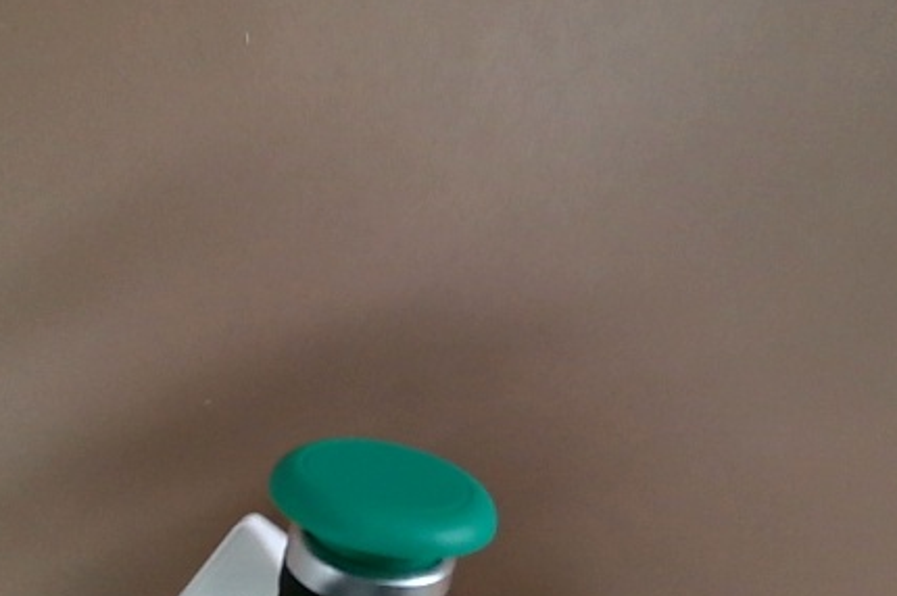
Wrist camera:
I'm wondering whether the green-capped button is less wide than 17 millimeters. True or false? Answer: False.
Depth reading at the green-capped button? (Unit: millimeters) Answer: 132 millimeters.
